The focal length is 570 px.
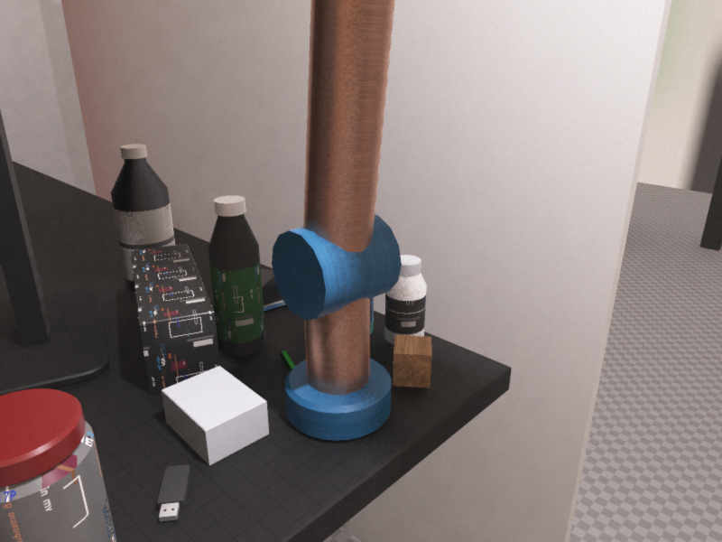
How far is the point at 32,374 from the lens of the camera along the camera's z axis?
551 millimetres

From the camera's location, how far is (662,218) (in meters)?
3.59

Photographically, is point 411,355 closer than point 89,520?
No

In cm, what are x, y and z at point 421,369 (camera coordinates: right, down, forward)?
(5.7, 9.3, 54.2)

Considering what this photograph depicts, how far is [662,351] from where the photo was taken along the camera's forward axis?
207.7 cm

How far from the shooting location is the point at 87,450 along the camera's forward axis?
30.4 cm

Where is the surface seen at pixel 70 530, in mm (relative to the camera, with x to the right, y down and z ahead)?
(-151, 135, 297)

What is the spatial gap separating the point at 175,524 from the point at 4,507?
14.4 centimetres

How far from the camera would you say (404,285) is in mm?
597

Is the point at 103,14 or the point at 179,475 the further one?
the point at 103,14

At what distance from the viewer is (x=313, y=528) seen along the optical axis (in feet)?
1.32

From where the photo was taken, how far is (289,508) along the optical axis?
40.9 cm

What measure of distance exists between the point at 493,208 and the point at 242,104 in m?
0.60

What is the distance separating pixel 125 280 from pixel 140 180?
0.464 feet

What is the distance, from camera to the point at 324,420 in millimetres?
466

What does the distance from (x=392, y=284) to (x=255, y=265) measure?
0.17m

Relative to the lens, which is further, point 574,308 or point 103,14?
point 103,14
